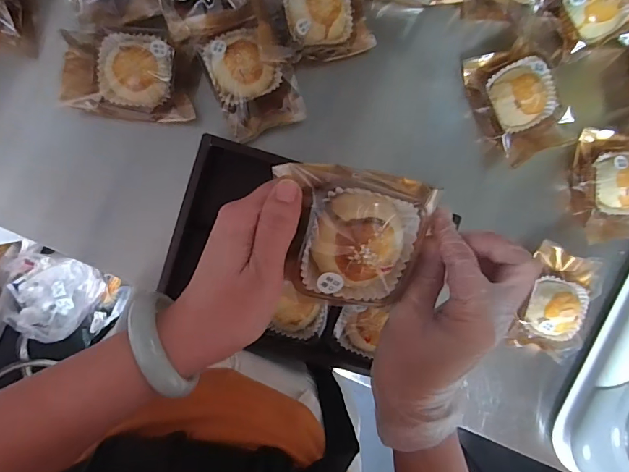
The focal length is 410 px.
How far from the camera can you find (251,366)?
1.189 ft

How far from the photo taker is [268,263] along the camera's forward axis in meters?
0.217

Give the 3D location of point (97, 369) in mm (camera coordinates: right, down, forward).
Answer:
(-114, 70, 217)

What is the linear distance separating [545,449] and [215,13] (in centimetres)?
61.3

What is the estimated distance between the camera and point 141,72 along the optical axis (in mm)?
379

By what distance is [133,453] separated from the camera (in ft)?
0.873

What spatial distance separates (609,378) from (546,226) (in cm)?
18.2

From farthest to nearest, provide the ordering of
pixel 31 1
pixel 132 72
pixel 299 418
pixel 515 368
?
1. pixel 515 368
2. pixel 31 1
3. pixel 132 72
4. pixel 299 418

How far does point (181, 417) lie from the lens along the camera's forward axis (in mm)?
294

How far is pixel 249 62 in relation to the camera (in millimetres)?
387

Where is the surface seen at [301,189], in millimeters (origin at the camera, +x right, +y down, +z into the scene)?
(-7, -26, 228)

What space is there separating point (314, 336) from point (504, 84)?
32.2cm

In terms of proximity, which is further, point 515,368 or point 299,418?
point 515,368

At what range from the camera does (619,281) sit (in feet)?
1.592

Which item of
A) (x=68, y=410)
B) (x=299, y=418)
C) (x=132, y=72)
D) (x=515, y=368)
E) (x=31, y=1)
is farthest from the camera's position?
(x=515, y=368)

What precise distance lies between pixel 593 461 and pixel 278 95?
0.528m

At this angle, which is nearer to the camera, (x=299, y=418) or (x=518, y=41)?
(x=299, y=418)

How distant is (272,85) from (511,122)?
0.806 ft

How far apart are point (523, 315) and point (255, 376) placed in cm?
29.5

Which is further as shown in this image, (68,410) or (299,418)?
(299,418)

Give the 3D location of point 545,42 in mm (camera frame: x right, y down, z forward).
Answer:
(265, -222, 472)

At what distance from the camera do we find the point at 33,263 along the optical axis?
3.664 feet

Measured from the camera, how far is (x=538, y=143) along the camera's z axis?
438mm
